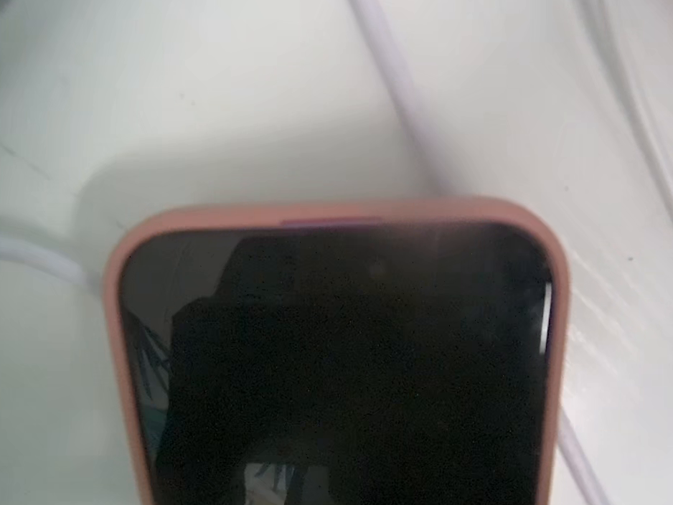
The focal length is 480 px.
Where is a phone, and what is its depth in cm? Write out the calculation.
Pixel: (339, 344)
Endpoints: (133, 459), (552, 459)
Apparent size = 552 - 133 = 419 px
True size ≈ 7.0 cm
Depth = focal length × true size / apparent size = 480 × 7.0 / 419 = 8.0 cm
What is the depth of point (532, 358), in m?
0.076
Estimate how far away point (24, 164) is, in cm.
8.7
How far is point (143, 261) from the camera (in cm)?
7.4
